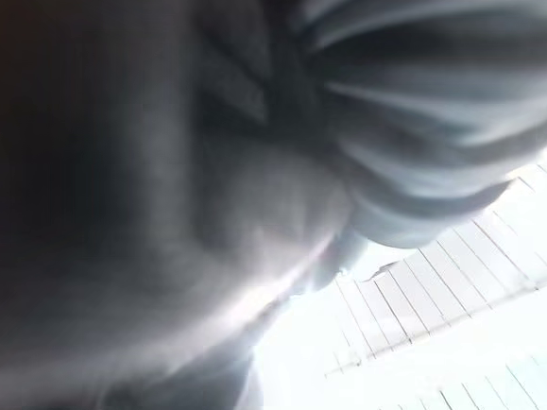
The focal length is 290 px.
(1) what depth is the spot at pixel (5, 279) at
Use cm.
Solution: 8.1 cm
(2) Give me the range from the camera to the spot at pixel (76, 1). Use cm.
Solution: 8.6 cm
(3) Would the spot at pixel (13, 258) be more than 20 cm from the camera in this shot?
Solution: No
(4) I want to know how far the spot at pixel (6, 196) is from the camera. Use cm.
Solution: 8.0 cm
